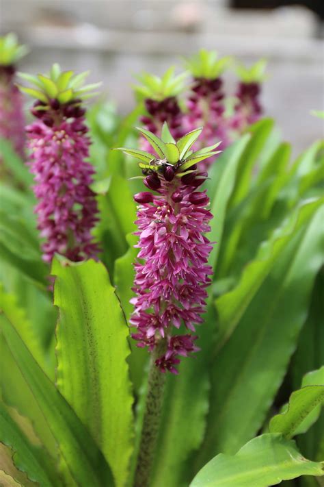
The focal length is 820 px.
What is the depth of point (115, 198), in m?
0.704
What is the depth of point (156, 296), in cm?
52.6
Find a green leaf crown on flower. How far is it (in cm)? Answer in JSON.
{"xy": [171, 151], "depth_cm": 49.7}
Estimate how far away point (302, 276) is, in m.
0.697
